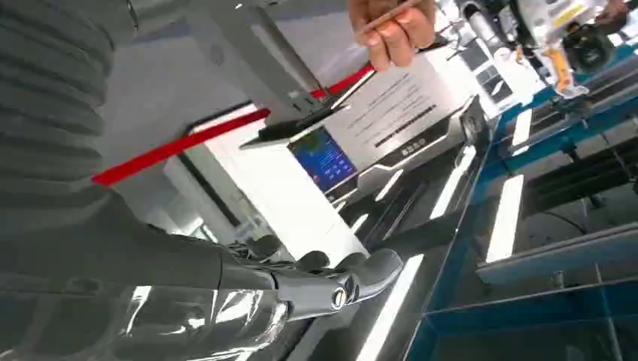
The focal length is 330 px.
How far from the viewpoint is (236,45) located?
3.882 ft

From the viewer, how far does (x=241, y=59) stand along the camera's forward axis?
120.4 centimetres

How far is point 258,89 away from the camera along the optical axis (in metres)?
1.266

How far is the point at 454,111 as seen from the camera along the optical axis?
431.4cm

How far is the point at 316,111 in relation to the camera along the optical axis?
129.3cm
